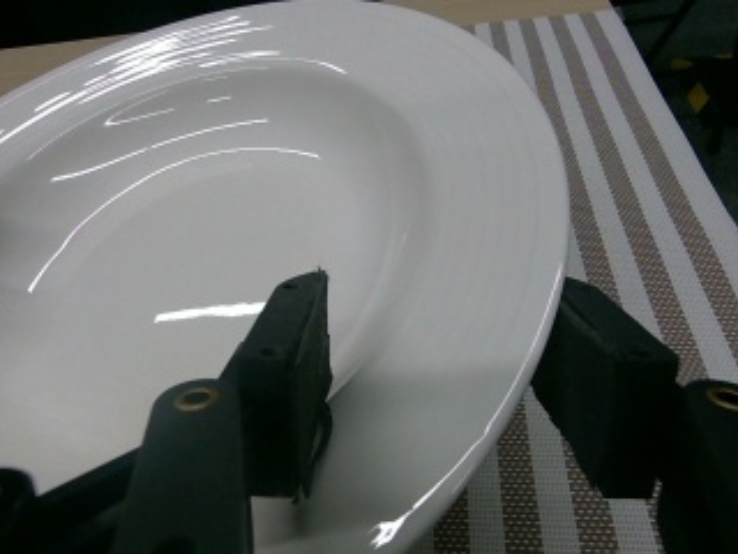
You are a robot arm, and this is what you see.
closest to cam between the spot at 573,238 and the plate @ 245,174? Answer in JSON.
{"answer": "plate @ 245,174"}
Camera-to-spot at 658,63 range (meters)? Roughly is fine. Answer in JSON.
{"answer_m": 1.44}
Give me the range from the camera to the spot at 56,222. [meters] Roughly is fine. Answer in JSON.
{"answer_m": 0.18}
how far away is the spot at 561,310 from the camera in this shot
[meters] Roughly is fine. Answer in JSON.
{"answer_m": 0.08}
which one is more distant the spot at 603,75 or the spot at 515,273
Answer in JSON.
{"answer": "spot at 603,75"}
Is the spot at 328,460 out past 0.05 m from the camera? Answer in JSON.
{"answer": true}
